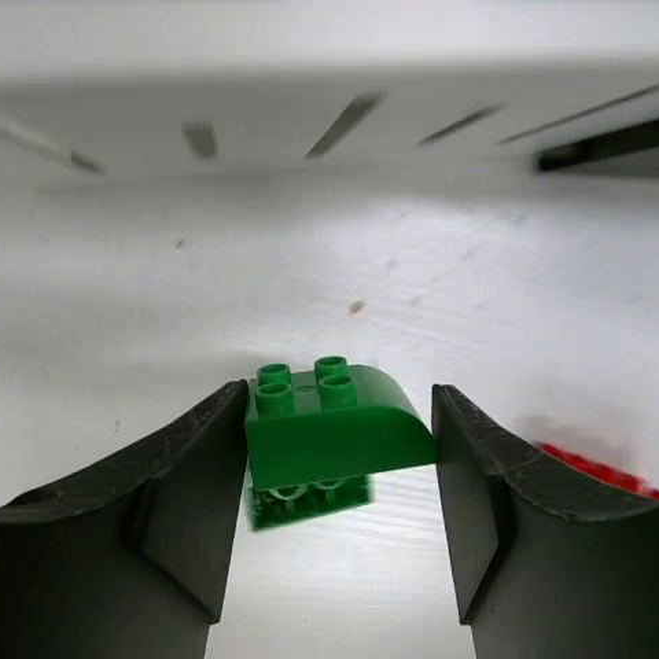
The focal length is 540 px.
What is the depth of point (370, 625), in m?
0.241
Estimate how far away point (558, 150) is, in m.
0.205
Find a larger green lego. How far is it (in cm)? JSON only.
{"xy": [327, 426], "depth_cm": 13.3}
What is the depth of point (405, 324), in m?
0.221
